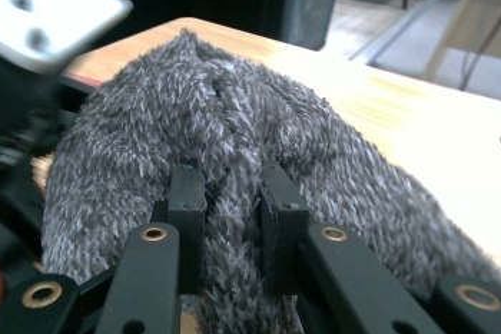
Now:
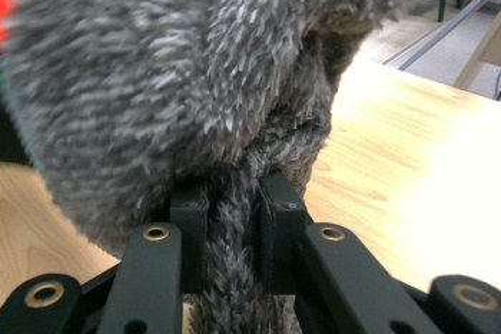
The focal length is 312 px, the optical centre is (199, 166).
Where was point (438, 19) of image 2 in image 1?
[403, 6]
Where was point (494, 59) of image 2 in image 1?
[459, 44]
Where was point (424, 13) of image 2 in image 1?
[389, 1]
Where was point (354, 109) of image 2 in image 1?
[347, 113]
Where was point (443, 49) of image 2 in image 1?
[410, 36]
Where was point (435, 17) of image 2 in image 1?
[400, 5]
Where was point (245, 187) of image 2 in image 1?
moved
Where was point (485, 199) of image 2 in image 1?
[479, 192]
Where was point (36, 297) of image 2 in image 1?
on the gripper
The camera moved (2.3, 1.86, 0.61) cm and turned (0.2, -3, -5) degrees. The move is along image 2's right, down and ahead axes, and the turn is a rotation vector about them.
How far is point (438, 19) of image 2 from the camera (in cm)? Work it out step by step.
Same point in image 1: (403, 6)
Lens distortion: small
Without the rotation = (403, 6) rotated by (-0.2, 3, 5) degrees = (441, 21)
Parallax in x = 441 - 438 = 3 px, too small to triangulate
Estimated depth ≈ 250.9 cm
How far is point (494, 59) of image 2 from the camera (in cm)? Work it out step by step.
Same point in image 1: (459, 44)
Lens distortion: small
Without the rotation = (459, 44) rotated by (-0.2, 3, 5) degrees = (498, 64)
Parallax in y = 64 - 59 = 5 px, too small to triangulate
Estimated depth ≈ 117.4 cm
